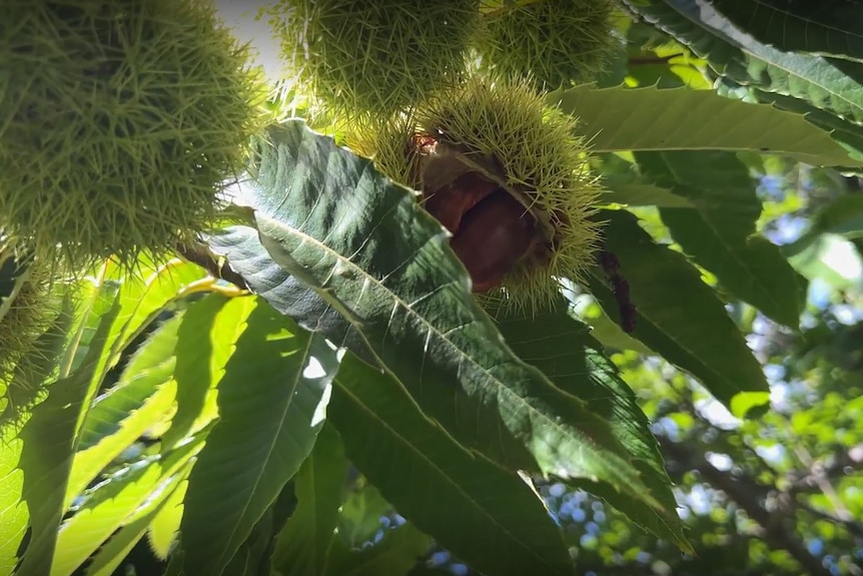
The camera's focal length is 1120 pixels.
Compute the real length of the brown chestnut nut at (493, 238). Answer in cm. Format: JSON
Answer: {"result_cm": 3.0}
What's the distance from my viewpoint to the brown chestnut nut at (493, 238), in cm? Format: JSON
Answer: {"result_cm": 32.3}
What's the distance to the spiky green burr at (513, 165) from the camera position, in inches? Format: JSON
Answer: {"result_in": 12.7}
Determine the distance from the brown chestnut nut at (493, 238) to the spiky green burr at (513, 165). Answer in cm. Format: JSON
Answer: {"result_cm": 2.2}
